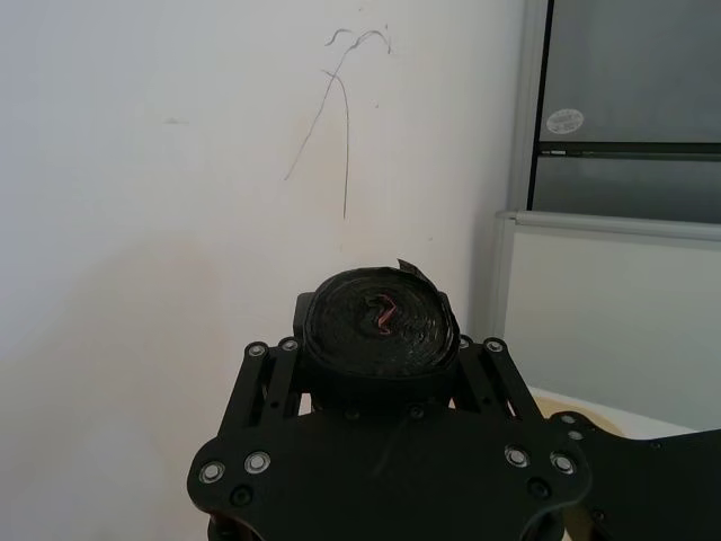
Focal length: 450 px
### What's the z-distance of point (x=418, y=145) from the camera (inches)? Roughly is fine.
22 in.

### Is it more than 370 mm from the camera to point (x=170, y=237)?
No.

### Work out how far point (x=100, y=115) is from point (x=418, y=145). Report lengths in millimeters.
419 mm.

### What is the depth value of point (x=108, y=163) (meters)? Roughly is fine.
0.21 m.

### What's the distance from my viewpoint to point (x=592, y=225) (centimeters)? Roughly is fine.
86 cm.

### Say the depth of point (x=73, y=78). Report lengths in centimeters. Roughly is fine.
19 cm.

